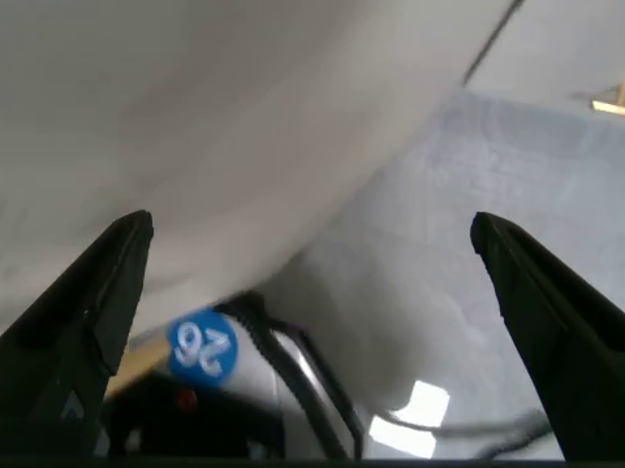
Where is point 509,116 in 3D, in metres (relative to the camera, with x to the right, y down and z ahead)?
(0.324, -0.194, 0.723)

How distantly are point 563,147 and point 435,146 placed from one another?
0.201m

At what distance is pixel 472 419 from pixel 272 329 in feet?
1.457

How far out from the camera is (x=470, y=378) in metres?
0.755

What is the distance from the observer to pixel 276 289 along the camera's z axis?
775 mm

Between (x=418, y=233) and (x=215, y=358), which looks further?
(x=418, y=233)

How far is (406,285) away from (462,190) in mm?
189

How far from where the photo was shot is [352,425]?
0.541 m

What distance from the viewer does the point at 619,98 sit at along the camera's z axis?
50.6 cm

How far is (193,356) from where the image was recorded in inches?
21.31

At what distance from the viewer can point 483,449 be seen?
750mm

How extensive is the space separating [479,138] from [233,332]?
1.674 ft

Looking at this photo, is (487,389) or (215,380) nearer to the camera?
(215,380)

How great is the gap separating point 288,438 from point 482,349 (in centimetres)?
38.9

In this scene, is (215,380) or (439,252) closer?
(215,380)

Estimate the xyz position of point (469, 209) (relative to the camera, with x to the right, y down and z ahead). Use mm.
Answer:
(267, -41, 748)

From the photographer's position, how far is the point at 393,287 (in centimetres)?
76.5

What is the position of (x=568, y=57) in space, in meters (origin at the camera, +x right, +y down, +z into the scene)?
(0.256, -0.177, 0.443)

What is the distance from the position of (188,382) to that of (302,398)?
0.498 feet

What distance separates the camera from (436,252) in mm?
758

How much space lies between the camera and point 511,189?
2.432 feet
